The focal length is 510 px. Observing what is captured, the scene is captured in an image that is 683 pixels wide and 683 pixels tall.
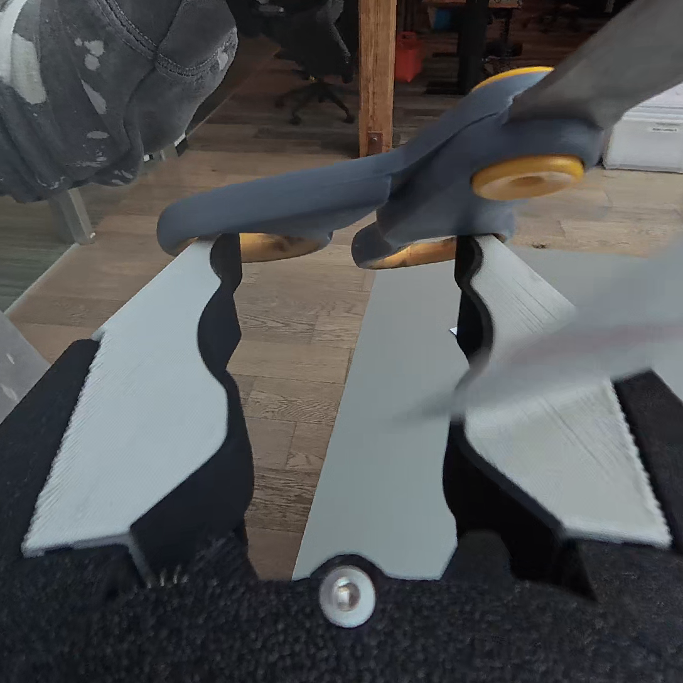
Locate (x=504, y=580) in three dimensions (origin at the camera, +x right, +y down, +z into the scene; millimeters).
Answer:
(17, 25, 58)

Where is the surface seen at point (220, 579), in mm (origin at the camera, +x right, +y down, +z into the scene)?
(-13, 25, 60)

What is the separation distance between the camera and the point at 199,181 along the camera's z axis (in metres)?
2.816

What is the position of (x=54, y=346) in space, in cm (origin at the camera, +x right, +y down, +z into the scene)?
(-104.4, -0.4, 188.9)

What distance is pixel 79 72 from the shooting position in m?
0.231

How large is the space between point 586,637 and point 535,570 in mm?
19

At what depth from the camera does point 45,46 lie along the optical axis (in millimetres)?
232

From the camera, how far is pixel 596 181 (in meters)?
2.686

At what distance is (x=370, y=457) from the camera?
638 mm

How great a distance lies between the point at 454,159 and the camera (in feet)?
0.303

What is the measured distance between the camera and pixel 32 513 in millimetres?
67

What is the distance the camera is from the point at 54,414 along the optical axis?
0.261ft

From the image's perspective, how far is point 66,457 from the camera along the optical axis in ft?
0.242
